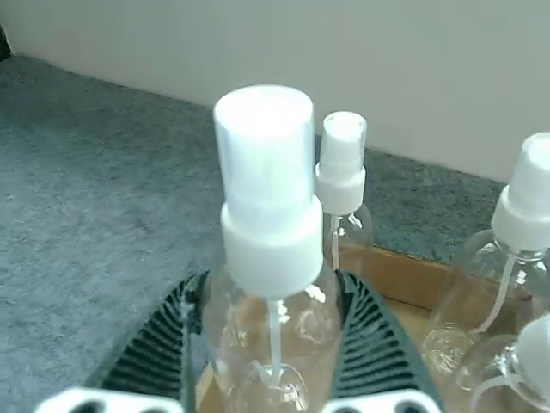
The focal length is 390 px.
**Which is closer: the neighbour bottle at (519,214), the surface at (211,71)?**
The neighbour bottle at (519,214).

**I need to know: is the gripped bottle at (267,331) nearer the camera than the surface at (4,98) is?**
Yes.

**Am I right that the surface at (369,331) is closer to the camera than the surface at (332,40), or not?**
Yes.

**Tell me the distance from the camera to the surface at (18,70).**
539 mm.

